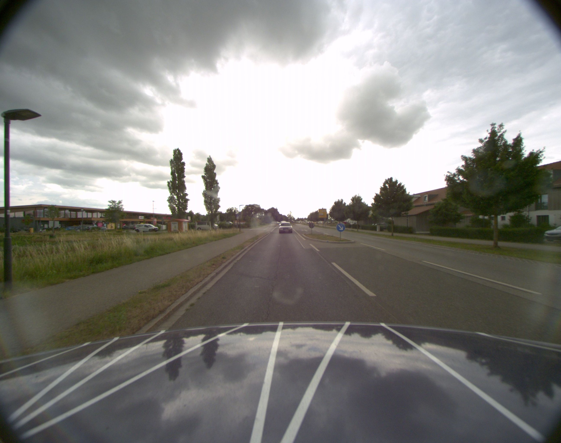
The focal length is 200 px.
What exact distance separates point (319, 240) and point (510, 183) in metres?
11.7

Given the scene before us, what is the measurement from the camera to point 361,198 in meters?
35.2

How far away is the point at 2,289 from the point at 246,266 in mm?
5772

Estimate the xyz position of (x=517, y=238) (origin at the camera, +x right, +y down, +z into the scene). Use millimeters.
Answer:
(19063, 1172, 15897)

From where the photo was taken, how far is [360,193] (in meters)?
35.7

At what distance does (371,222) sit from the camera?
5173 centimetres

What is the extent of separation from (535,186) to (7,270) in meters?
21.5

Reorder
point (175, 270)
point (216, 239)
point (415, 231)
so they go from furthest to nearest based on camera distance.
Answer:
1. point (415, 231)
2. point (216, 239)
3. point (175, 270)

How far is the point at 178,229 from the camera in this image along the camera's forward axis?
33.5 metres

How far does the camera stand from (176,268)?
7.27 metres

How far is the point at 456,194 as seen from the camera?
12790mm

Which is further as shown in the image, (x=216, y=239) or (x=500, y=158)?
(x=216, y=239)

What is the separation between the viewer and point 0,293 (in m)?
4.45

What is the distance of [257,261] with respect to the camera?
837 cm

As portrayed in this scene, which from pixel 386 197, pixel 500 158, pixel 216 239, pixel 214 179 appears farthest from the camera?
pixel 214 179

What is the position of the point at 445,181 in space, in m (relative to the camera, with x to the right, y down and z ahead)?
(10.60, -2.73, 12.75)

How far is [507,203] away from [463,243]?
18.9 feet

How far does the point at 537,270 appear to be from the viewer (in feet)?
20.3

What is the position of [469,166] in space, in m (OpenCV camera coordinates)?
(11.65, -3.57, 12.21)

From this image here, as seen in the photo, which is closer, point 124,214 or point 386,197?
point 386,197

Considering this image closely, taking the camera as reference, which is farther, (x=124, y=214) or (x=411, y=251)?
(x=124, y=214)

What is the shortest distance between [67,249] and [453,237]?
1370 inches

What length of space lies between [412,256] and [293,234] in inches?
595
